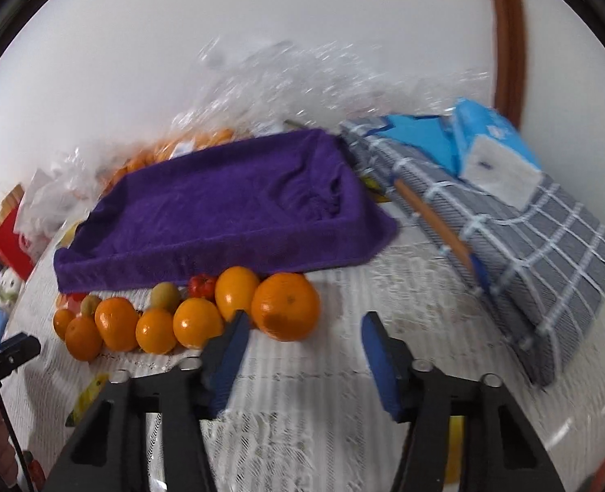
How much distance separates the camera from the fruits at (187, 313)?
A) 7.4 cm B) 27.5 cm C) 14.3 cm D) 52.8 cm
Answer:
C
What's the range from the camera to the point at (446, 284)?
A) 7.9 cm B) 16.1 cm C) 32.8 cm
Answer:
B
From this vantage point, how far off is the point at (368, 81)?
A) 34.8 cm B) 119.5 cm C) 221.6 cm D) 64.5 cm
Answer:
A
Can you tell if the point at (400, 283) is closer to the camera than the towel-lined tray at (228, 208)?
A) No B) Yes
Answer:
B
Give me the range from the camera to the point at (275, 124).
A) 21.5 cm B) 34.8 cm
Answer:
B
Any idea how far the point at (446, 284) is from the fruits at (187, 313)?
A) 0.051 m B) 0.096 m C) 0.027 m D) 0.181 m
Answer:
D
